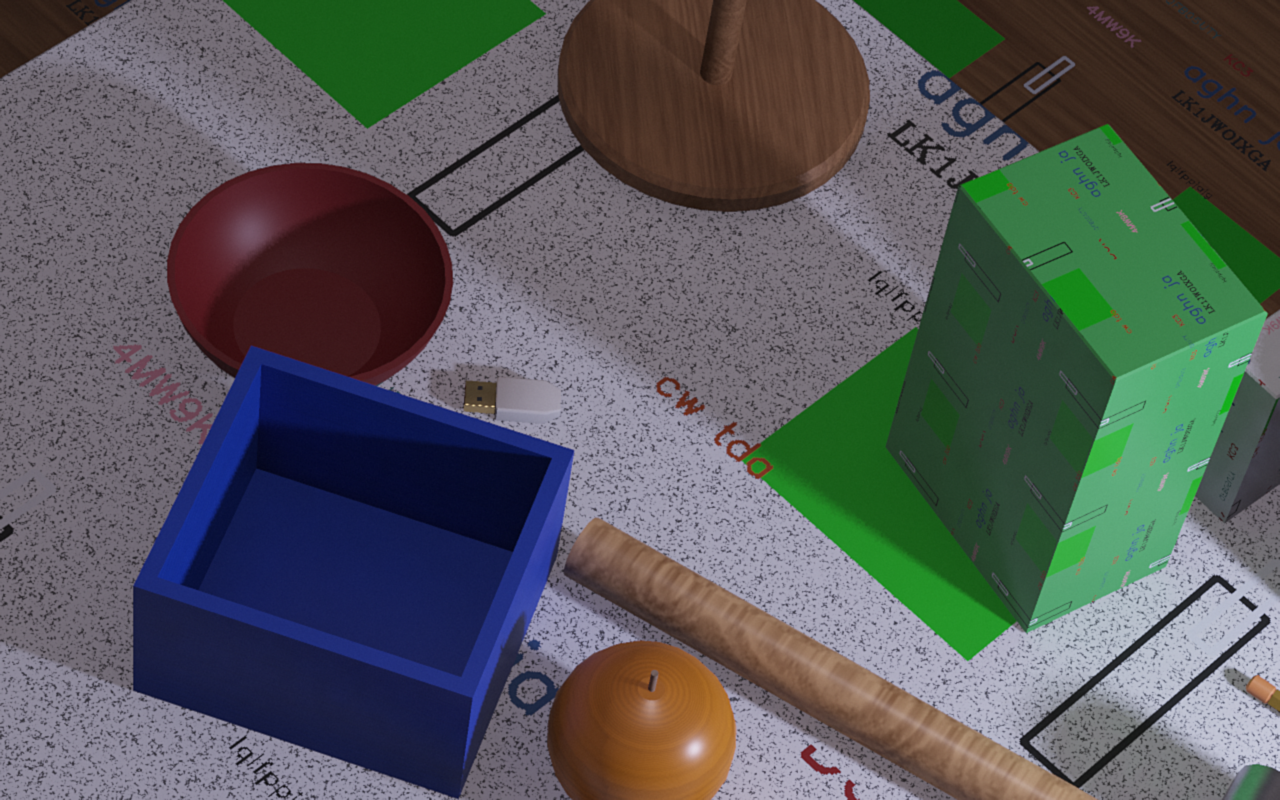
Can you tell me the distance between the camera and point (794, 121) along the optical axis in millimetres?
1501

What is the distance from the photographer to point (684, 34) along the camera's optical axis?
4.995ft

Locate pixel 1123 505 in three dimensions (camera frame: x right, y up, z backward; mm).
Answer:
(175, -38, -1338)

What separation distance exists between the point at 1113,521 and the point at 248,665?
0.318 metres

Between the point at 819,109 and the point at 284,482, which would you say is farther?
the point at 819,109

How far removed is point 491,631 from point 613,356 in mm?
194

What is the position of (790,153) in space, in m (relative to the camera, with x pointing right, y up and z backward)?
(0.061, 0.099, -1.490)

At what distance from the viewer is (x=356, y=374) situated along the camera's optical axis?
1410 mm

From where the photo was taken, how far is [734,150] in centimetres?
148.8

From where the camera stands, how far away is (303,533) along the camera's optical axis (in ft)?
4.487

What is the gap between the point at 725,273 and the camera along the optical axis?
1.467 meters

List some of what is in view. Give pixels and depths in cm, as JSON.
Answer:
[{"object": "USB stick", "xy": [514, 399], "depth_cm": 140.9}, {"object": "bin", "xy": [352, 561], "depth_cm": 136.3}]

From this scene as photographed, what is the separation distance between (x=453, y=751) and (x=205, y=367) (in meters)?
0.210

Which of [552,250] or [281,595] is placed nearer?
[281,595]

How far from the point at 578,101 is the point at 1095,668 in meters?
0.317

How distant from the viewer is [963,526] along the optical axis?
1.391m

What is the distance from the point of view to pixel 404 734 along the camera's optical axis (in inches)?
50.73
